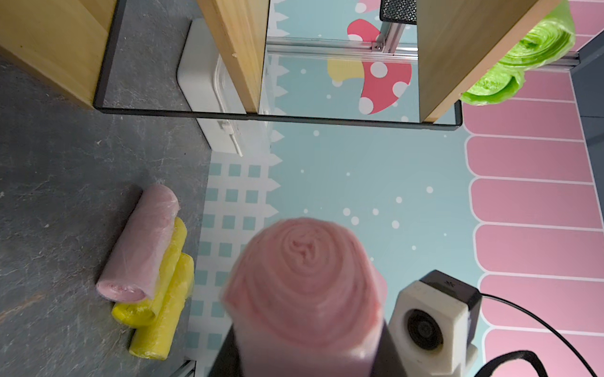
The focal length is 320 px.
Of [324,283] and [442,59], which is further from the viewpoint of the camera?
[442,59]

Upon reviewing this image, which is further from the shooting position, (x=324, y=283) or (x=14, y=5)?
(x=14, y=5)

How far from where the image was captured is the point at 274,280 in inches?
3.08

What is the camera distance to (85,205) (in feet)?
1.057

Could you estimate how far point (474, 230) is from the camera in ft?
2.446

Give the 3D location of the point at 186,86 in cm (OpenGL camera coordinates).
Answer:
(-18.9, 15.9, -50.8)

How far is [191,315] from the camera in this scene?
2.363 feet

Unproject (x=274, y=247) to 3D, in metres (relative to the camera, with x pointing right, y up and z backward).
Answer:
(-0.007, -0.014, -0.083)

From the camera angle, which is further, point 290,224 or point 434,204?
point 434,204

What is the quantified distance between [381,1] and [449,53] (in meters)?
0.323

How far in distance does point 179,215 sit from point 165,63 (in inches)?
9.33

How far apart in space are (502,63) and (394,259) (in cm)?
56.9

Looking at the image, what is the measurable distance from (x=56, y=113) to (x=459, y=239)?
760 mm

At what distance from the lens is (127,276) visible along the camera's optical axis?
0.349 m

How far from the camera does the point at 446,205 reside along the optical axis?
758 mm

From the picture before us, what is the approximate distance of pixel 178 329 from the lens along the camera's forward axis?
1.972ft

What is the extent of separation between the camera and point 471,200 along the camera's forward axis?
0.759m
